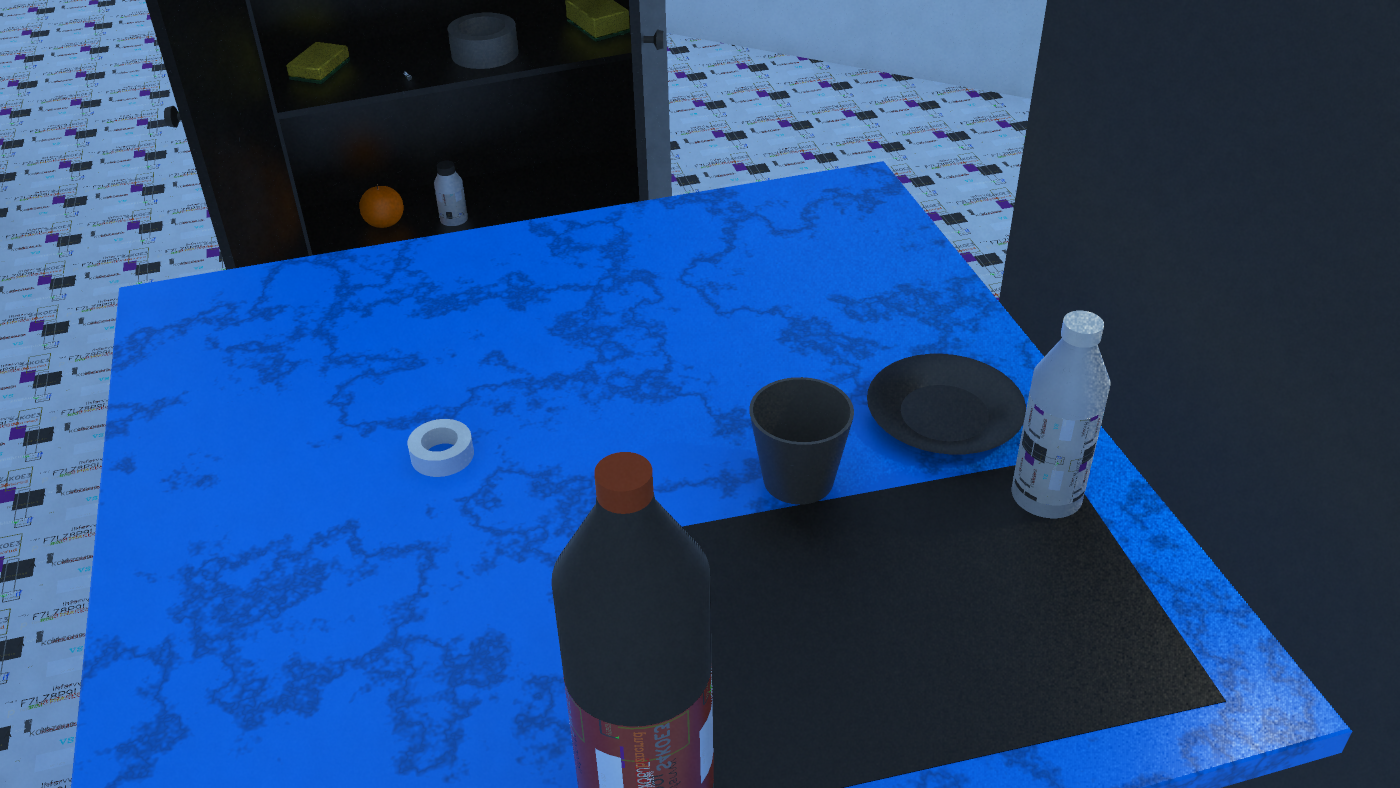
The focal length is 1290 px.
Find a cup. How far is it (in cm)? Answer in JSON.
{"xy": [800, 421], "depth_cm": 111.0}
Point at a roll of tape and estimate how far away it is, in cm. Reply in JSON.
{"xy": [444, 458], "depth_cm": 111.1}
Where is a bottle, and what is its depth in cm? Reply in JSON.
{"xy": [1062, 421], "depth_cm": 100.4}
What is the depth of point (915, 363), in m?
1.210
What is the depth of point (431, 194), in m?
2.335
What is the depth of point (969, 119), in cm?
315.9
